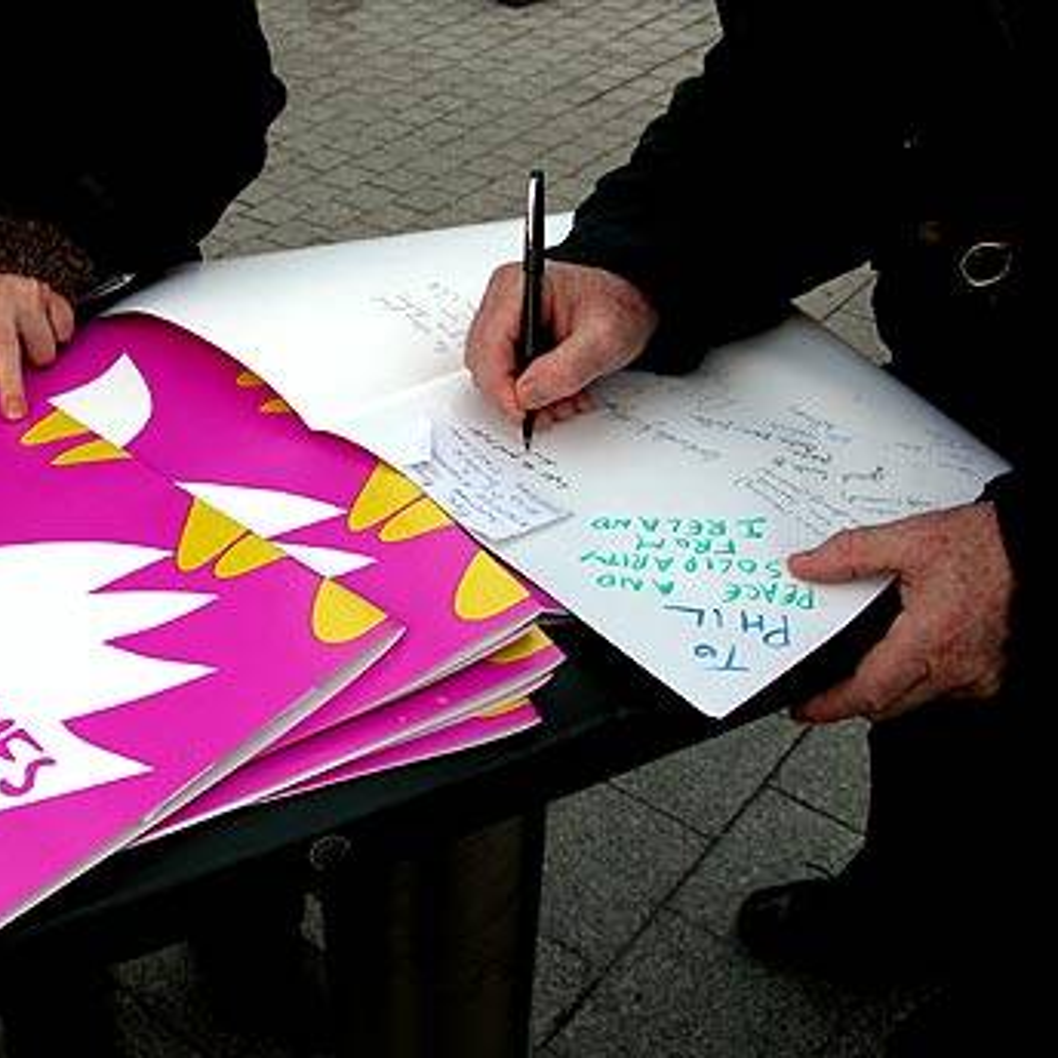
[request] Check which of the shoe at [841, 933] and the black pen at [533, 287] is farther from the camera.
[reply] shoe
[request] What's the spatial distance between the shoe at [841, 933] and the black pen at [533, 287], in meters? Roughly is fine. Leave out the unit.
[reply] 0.8
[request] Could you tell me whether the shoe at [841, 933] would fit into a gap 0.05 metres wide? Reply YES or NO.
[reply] NO
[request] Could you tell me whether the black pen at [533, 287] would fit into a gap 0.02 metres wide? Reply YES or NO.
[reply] YES
